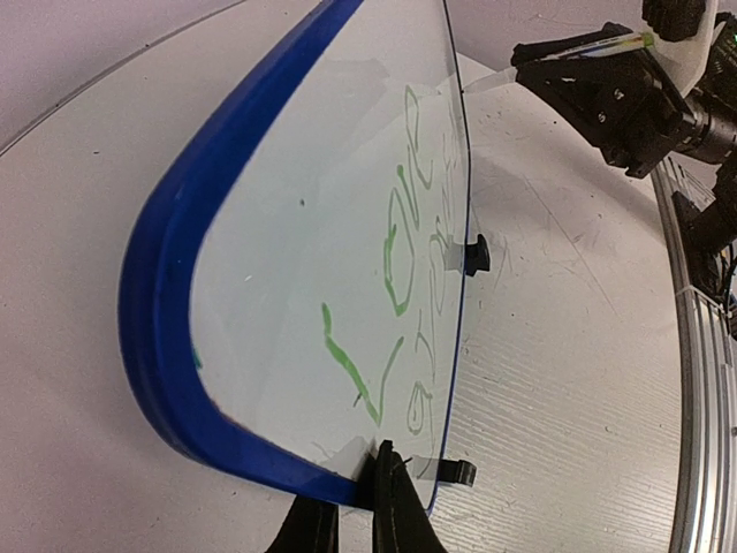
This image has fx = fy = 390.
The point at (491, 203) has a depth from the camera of 35.5 centimeters.
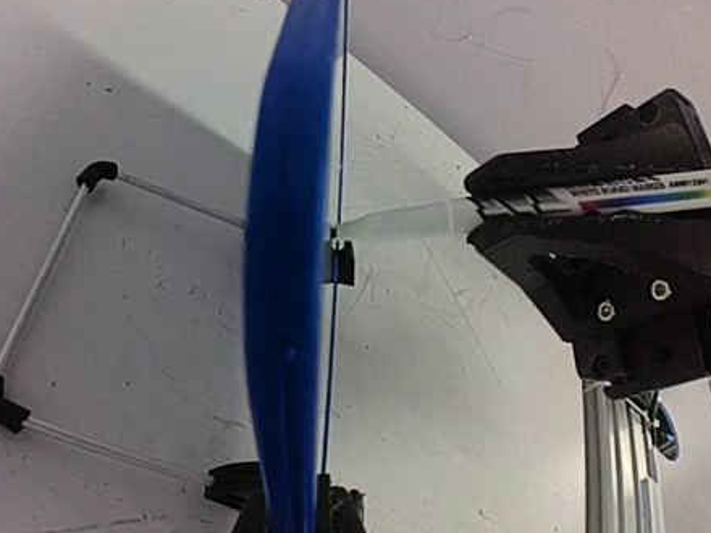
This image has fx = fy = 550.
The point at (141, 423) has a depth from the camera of 21.8 centimeters.
